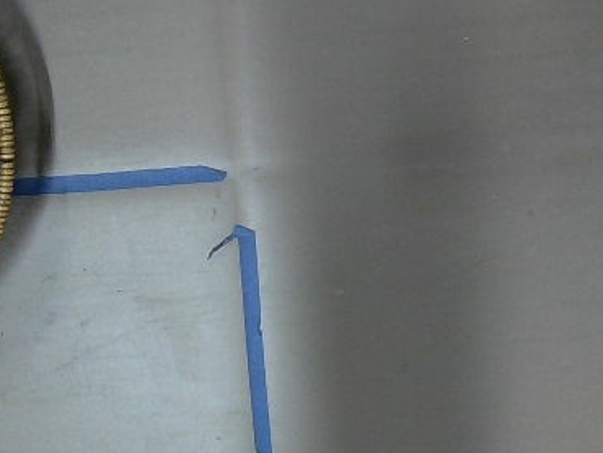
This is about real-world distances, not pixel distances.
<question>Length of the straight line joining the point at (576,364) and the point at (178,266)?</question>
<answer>0.238 m</answer>
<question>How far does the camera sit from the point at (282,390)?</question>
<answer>0.450 m</answer>
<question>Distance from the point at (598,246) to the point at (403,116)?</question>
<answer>0.134 m</answer>
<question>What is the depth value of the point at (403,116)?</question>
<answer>0.421 m</answer>
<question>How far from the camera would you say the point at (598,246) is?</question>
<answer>0.431 m</answer>
